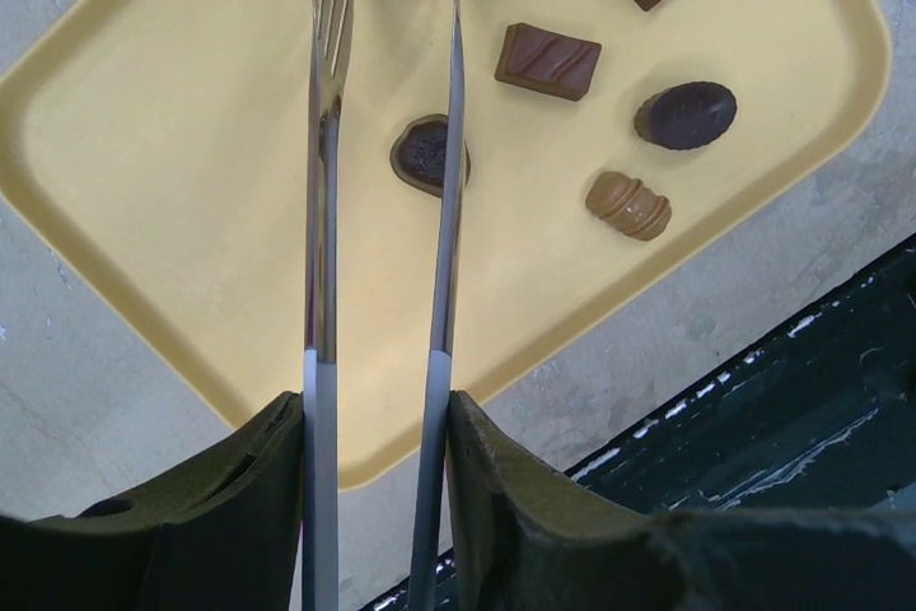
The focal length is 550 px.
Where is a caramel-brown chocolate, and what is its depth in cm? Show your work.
Pixel: (625, 204)
Edge pixels: (594, 182), (665, 228)
Span in pixels = sqrt((665 - 594)**2 + (228 - 182)**2) = 85 px
Real span ~ 3.4 cm
Distance = focal length * real span / span in pixels = 550 * 3.4 / 85 = 22.0 cm
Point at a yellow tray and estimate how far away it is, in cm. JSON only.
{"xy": [145, 113], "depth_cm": 21.4}
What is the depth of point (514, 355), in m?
0.25
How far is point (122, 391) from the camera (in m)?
0.25
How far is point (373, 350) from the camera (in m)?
0.25
